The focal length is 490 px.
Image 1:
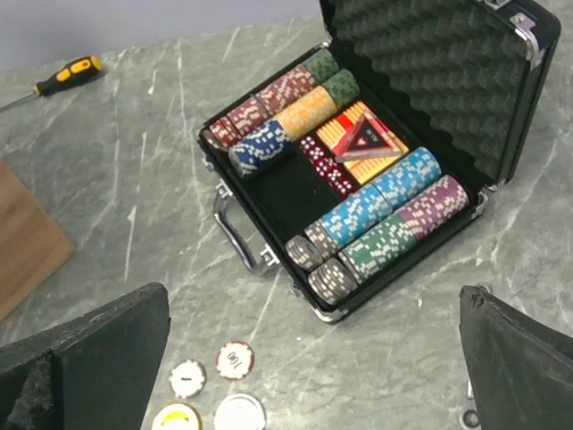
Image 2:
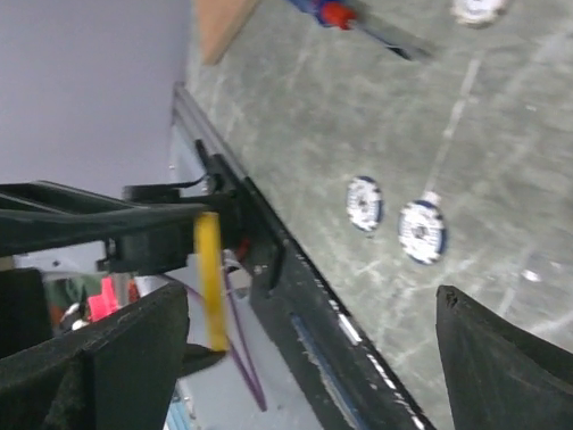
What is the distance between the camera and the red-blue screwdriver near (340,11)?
13.3 inches

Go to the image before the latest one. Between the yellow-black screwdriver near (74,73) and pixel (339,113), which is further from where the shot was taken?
the yellow-black screwdriver near (74,73)

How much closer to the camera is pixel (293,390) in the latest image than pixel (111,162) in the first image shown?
7.4 inches

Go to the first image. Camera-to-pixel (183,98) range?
27.4 inches

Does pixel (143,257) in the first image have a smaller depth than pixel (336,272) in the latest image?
no

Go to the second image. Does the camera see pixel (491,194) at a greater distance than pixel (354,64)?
no

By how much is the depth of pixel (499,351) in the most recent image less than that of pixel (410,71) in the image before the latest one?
16.3 inches

